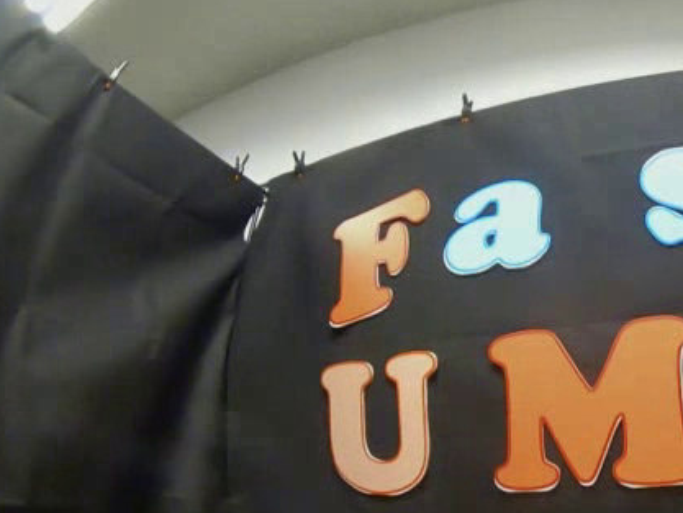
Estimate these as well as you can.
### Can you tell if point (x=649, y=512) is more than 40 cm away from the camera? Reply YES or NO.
YES

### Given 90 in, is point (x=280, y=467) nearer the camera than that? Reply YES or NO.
YES

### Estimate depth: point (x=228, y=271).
152.8 cm, roughly.

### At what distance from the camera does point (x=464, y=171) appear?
Maybe 118.7 cm.

